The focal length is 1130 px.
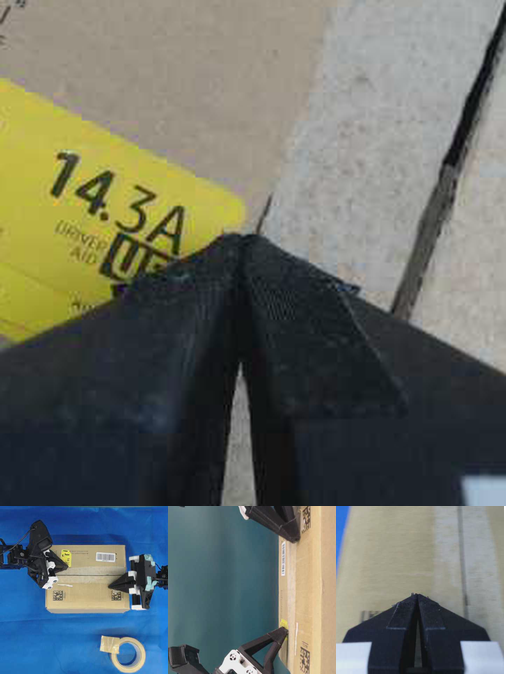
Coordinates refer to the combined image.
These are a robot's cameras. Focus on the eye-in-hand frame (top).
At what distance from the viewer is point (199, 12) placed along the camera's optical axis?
19.5 centimetres

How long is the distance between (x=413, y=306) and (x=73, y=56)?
0.071 m

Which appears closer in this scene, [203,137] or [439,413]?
[439,413]

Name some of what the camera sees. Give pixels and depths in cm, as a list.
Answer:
- old tape strip (421, 59): 20.6 cm
- yellow sticker (23, 208): 17.8 cm

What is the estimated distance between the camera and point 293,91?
7.74 inches

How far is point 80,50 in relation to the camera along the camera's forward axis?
0.613ft

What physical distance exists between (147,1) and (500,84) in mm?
67

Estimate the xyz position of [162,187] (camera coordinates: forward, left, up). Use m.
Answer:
(0.185, 0.015, 0.011)

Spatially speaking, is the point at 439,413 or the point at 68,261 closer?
the point at 439,413

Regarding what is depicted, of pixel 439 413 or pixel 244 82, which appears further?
pixel 244 82

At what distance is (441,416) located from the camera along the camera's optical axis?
7.9 cm

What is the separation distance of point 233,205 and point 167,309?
0.075 meters

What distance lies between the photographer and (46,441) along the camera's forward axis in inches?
2.91

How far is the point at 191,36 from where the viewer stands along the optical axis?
7.60 inches

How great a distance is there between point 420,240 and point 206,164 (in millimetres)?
40

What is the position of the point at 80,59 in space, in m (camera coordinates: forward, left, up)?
(0.186, 0.029, 0.032)

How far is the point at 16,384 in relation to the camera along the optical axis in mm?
85

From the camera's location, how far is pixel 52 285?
17.7cm
